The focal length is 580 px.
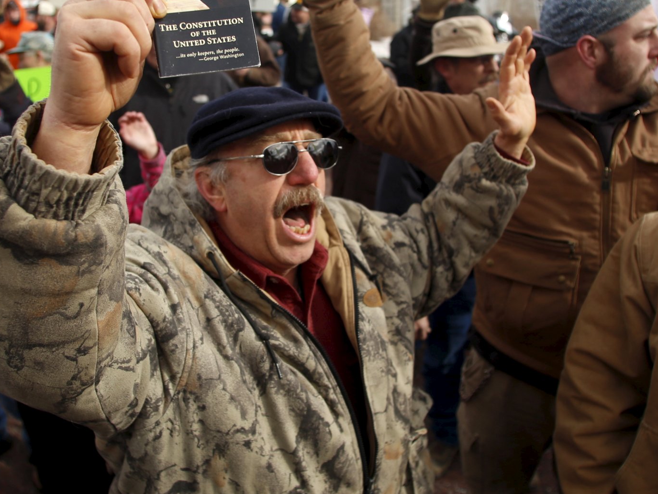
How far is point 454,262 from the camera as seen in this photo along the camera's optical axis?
1.92 meters

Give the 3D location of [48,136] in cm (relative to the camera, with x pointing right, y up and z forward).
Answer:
(-44, 17, 87)

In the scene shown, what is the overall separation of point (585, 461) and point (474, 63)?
2690 millimetres

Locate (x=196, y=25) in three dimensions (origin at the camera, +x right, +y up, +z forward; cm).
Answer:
(-25, 42, 107)

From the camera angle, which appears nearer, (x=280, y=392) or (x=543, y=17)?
(x=280, y=392)

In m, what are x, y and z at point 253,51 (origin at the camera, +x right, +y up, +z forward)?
(-0.15, 0.39, 1.12)

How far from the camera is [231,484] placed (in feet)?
4.40

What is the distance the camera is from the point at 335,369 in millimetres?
1582

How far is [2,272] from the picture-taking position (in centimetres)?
86

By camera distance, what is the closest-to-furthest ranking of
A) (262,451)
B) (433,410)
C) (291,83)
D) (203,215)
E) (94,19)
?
(94,19) → (262,451) → (203,215) → (433,410) → (291,83)

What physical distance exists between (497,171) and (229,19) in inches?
38.9

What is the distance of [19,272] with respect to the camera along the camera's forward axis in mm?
864

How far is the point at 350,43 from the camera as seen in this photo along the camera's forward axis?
7.19ft

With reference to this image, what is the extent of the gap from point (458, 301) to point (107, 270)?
3.08 m

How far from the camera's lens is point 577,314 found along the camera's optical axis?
2153 millimetres

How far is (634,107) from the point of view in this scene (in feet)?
7.20

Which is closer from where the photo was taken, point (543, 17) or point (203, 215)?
point (203, 215)

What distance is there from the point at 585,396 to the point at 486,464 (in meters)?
0.81

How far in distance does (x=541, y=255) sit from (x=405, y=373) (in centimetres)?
81

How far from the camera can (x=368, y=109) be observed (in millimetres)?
2286

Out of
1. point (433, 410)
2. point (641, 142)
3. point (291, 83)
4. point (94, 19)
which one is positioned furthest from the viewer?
point (291, 83)

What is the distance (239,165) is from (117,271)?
0.62 meters

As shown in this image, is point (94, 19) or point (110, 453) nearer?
point (94, 19)
